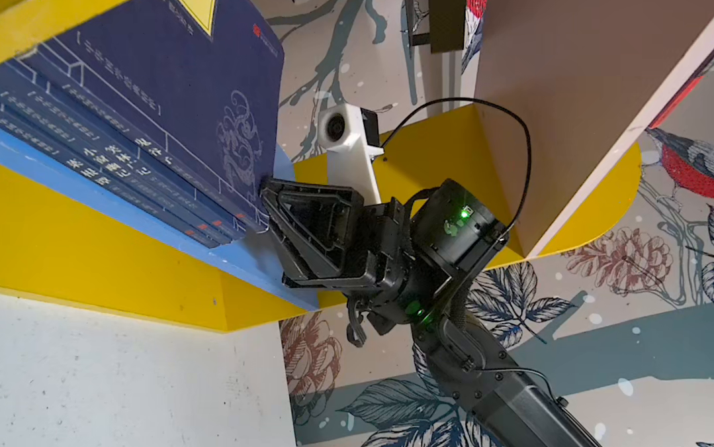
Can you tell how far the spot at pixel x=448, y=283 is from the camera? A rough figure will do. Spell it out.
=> three hundred ninety-nine millimetres
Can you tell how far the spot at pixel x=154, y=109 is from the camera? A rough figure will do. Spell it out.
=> one hundred ninety-three millimetres
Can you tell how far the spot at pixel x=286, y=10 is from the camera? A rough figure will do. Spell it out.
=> six hundred forty millimetres
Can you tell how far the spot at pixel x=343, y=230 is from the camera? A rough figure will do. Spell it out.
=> three hundred thirty-one millimetres
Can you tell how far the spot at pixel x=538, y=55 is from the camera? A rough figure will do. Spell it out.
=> three hundred seventy-four millimetres
